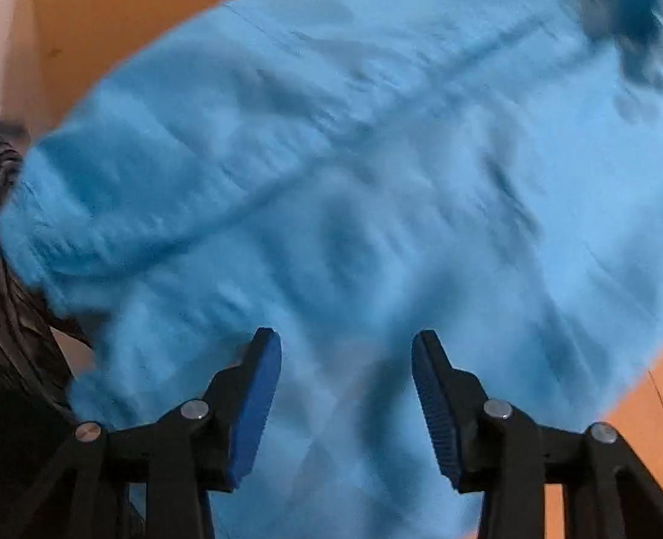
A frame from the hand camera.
(1) Please determine how far apart the surface at [115, 46] and the surface at [129, 0] are.
Solution: They're about 5.5 cm apart.
(2) How far is the surface at [65, 12] from where the picture was taken?
Solution: I'd estimate 19.3 cm.
(3) Depth to the surface at [122, 14], please.
Solution: Its depth is about 19.5 cm.
(4) Give an estimate of the distance between the surface at [85, 74] and the surface at [87, 5].
Solution: Estimated: 9.0 cm.
(5) So how far away from us is the surface at [85, 74] in this picture?
Solution: Somewhere near 18.1 cm.
(6) Please compute the straight-line distance between the surface at [95, 64] and the surface at [65, 12].
Solution: ~9.7 cm
